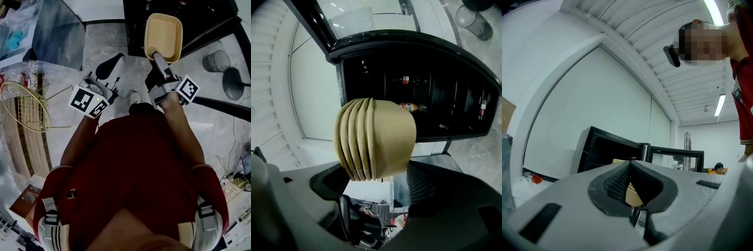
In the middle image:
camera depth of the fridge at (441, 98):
46.9cm
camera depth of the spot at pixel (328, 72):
76.2cm
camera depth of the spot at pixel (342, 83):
25.0cm
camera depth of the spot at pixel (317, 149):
105.2cm
